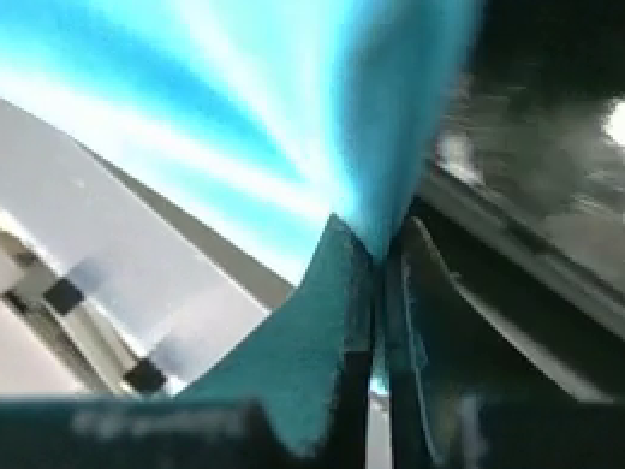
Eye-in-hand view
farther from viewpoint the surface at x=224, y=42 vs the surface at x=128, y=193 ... surface at x=128, y=193
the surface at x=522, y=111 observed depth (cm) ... 15.3
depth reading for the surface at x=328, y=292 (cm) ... 10.9
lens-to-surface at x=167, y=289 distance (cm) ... 49.5
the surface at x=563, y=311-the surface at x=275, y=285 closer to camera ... surface at x=563, y=311
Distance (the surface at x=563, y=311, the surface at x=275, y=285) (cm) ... 14.5
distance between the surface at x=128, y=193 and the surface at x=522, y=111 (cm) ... 27.6
